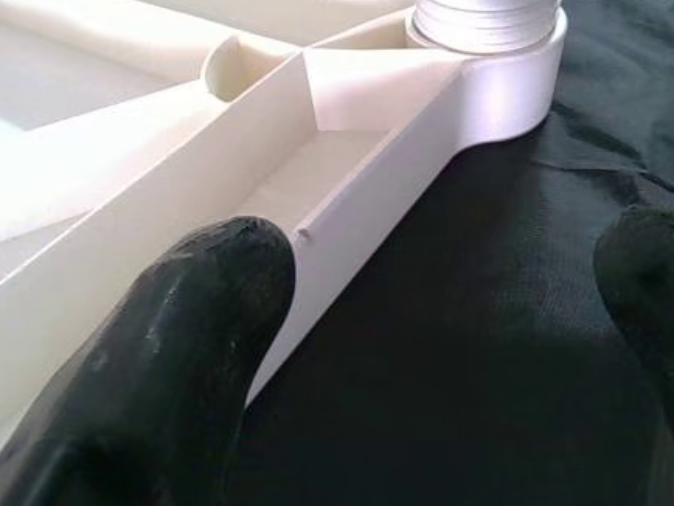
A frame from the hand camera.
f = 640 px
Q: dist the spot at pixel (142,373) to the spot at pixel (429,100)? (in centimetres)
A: The distance is about 15.1 cm.
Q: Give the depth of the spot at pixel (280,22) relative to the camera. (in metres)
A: About 0.269 m from the camera.
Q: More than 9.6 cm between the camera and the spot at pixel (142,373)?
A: nope
